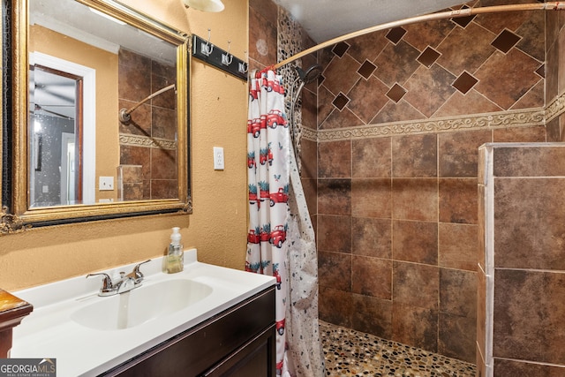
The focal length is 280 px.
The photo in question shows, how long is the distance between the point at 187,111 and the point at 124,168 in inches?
15.4

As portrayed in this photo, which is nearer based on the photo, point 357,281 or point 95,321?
point 95,321

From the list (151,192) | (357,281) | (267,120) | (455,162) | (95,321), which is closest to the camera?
(95,321)

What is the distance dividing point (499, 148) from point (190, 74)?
1299 millimetres

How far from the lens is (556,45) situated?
150 cm

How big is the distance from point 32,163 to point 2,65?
28 cm

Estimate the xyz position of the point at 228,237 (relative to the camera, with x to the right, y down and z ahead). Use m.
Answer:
(-0.30, 0.27, 1.55)

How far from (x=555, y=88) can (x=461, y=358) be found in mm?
1773

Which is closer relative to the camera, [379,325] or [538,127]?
[538,127]

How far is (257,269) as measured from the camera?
1612mm

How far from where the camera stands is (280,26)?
1.95 metres

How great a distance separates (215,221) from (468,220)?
166cm

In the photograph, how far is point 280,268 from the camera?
4.96 feet

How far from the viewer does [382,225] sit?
2172 mm

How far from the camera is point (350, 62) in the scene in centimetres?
229

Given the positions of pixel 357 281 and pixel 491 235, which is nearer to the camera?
pixel 491 235

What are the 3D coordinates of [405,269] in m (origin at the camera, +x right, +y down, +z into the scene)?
(0.93, 0.61, 2.09)

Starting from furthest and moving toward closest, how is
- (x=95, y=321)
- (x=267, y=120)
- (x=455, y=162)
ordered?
(x=455, y=162) > (x=267, y=120) > (x=95, y=321)

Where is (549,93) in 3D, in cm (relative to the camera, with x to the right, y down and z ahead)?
(156, -56, 162)

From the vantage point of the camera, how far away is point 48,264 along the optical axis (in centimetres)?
90

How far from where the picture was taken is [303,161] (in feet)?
7.41

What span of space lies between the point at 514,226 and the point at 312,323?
1.20 metres

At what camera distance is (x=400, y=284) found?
2.11 metres
